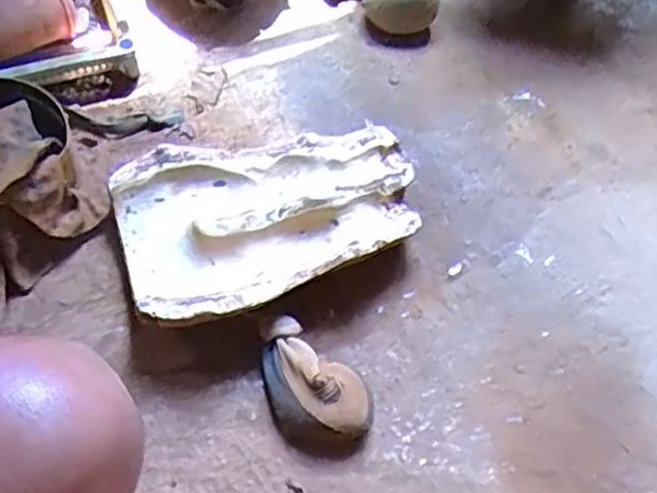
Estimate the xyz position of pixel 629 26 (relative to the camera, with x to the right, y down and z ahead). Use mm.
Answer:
(463, -338, 1040)

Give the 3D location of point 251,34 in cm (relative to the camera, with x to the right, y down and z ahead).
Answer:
(-10.9, -30.1, 95.9)

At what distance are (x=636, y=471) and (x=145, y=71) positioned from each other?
30.67 inches

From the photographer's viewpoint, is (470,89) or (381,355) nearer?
(381,355)

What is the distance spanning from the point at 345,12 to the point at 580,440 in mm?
659

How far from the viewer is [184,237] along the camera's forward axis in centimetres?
78.0

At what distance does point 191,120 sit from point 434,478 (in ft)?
1.768

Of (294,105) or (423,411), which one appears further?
(294,105)

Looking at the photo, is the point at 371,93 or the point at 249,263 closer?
the point at 249,263

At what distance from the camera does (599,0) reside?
104.9 cm

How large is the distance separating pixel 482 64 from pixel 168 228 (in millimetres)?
511

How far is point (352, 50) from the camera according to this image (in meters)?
0.959

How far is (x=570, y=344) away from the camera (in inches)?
31.85

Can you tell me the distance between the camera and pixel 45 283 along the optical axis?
2.530ft

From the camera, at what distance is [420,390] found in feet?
2.517

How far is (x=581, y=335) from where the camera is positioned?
0.816 meters

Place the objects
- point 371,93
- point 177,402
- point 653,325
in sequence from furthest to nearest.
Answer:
1. point 371,93
2. point 653,325
3. point 177,402

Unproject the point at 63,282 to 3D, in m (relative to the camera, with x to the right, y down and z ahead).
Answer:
(-0.308, 0.042, 0.779)

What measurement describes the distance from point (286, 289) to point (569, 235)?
386 millimetres

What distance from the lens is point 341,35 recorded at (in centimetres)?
97.6

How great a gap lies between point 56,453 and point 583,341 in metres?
0.671

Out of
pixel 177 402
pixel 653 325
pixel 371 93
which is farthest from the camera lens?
pixel 371 93

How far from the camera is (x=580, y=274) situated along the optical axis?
0.850 m
